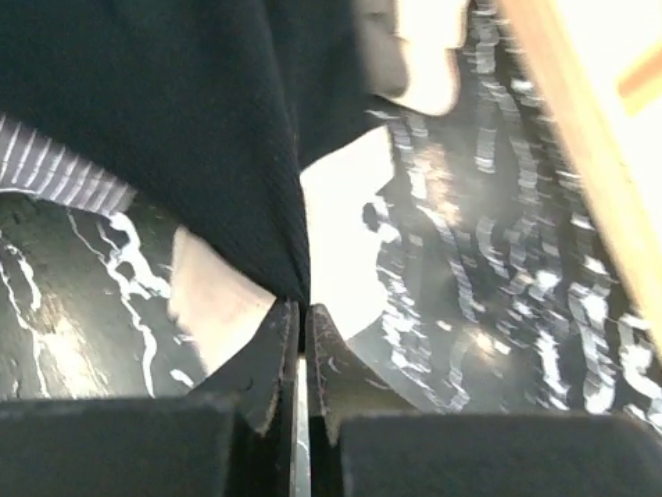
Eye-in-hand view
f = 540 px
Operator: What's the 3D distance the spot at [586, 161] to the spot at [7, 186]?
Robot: Roughly 33.8 centimetres in a straight line.
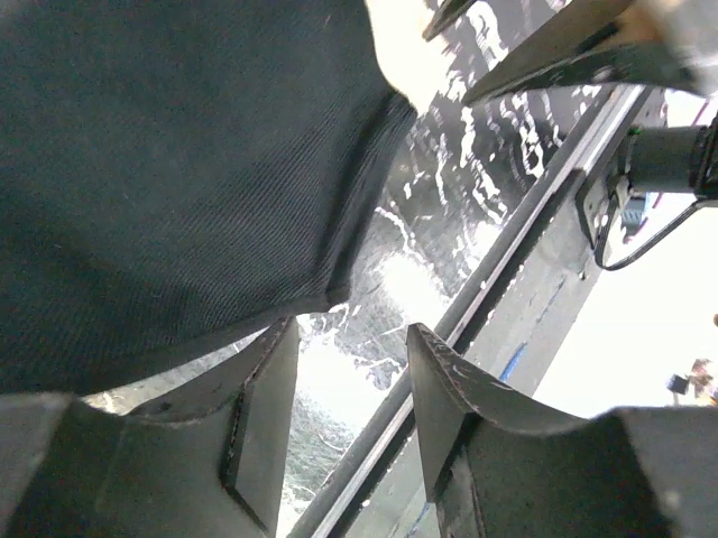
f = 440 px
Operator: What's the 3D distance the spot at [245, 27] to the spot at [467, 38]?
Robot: Roughly 16.1 centimetres in a straight line.
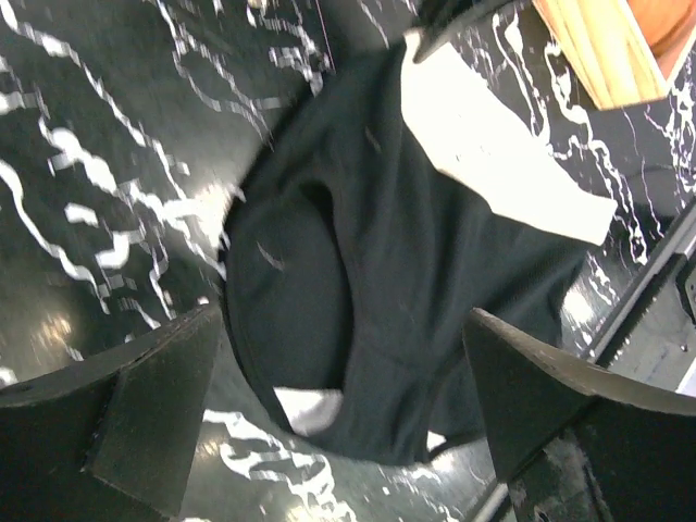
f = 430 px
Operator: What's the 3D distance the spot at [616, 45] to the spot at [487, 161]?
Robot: Roughly 11.8 centimetres in a straight line.
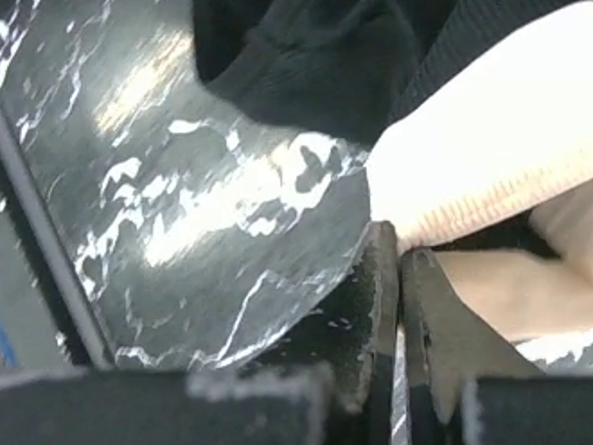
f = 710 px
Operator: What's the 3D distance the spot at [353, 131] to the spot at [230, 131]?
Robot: Roughly 7.9 centimetres in a straight line.
